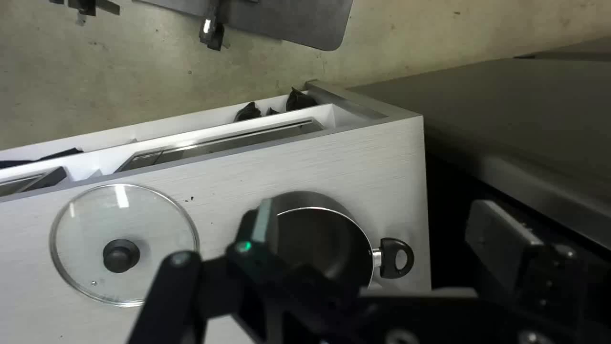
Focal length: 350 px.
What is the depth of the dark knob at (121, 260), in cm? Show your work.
Actual size ~ 5.6 cm
Endpoints: (121, 239), (121, 272)
Apparent size = 272 - 239 = 33 px
Depth = focal length * actual size / apparent size = 350 * 5.6 / 33 = 59.4 cm
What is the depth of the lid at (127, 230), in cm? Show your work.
Actual size ~ 24.8 cm
Endpoints: (71, 286), (164, 195)
Apparent size = sqrt((164 - 71)**2 + (286 - 195)**2) = 130 px
Depth = focal length * actual size / apparent size = 350 * 24.8 / 130 = 66.8 cm
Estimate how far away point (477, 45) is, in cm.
157.1
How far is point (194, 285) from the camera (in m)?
0.098
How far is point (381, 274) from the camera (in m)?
0.617
